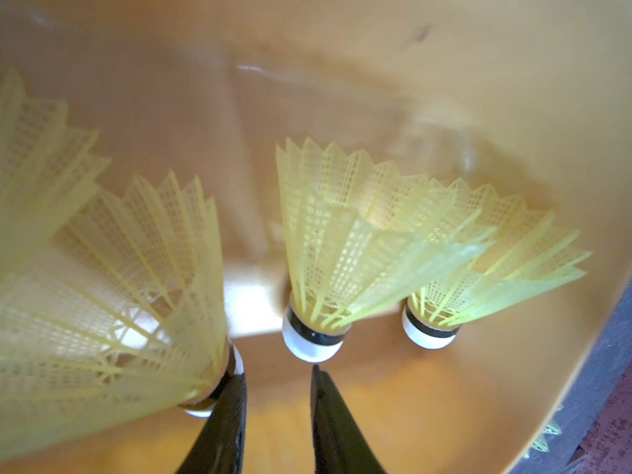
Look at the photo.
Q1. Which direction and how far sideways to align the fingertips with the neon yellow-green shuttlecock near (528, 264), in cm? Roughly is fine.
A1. Just about 10 cm right.

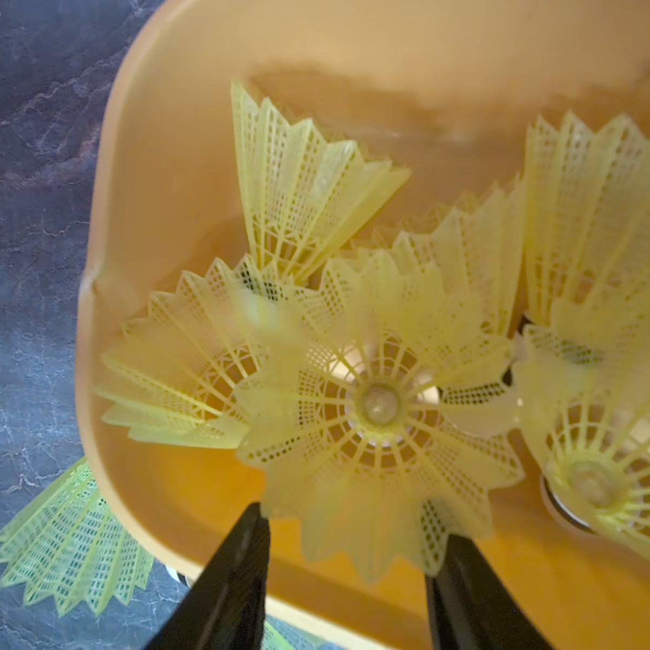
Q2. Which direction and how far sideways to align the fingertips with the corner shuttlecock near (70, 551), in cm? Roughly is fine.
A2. Just about 11 cm left.

